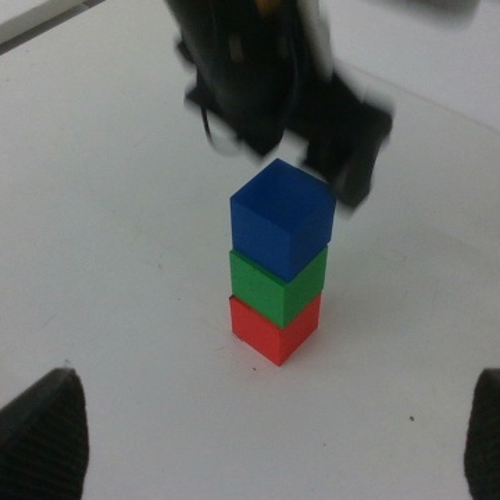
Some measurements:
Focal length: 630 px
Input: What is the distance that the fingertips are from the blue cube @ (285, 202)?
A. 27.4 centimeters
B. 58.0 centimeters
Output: A
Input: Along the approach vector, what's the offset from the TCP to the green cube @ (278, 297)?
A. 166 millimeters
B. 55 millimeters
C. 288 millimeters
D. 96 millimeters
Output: C
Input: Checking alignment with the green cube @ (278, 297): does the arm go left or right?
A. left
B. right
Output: B
